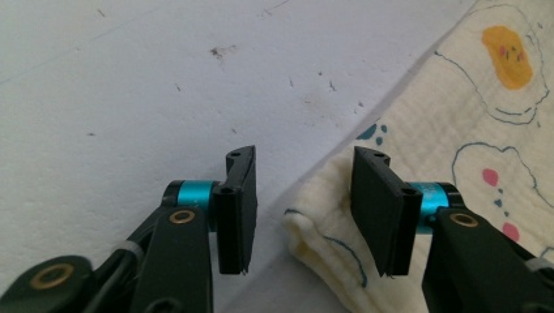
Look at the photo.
> Find the real distance, not the image one, between the surface at (437, 78) and the surface at (58, 114).
a: 31.1 centimeters b: 16.5 centimeters
b: 16.5 centimeters
> Find the real distance, not the image one, between the surface at (62, 239) and the surface at (251, 21).
a: 6.9 centimeters b: 12.9 centimeters c: 24.2 centimeters d: 45.4 centimeters
b: 12.9 centimeters
> Find the real distance, not the image one, between the surface at (322, 178) and the surface at (81, 214).
a: 8.5 centimeters b: 5.0 centimeters
a: 8.5 centimeters
> At what distance from the camera does the surface at (437, 78) appear?
a: 13.3 centimeters b: 23.8 centimeters
a: 13.3 centimeters
> Determine whether the surface at (62, 239) is located at a distance greater than 5 centimeters from the camera.
a: Yes b: No
a: Yes
